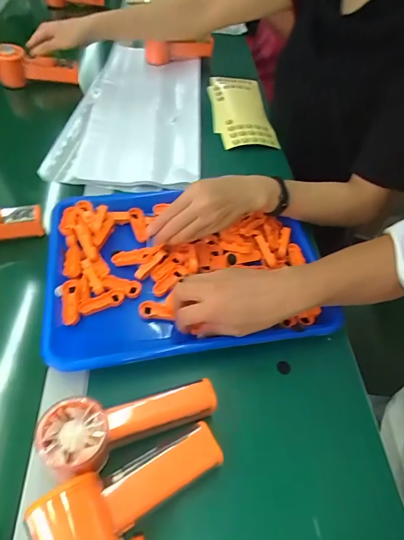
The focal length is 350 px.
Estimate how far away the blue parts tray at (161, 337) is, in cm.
45.5
